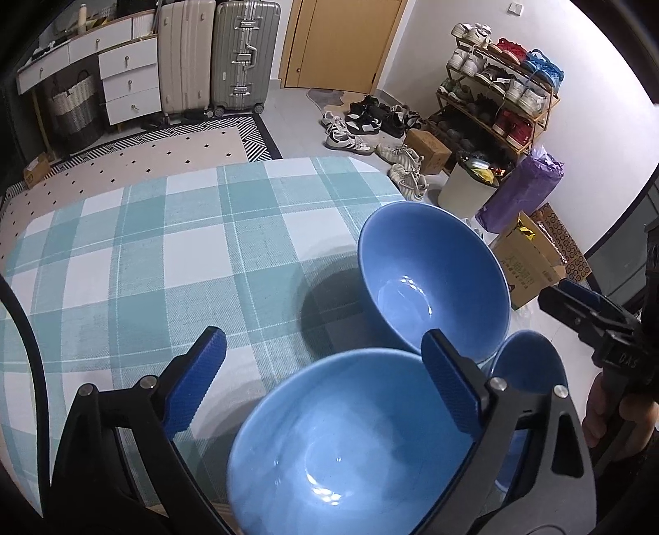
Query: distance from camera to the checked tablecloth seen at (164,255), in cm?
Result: Around 28.0 centimetres.
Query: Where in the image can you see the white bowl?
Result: No white bowl in view, so I can't say.
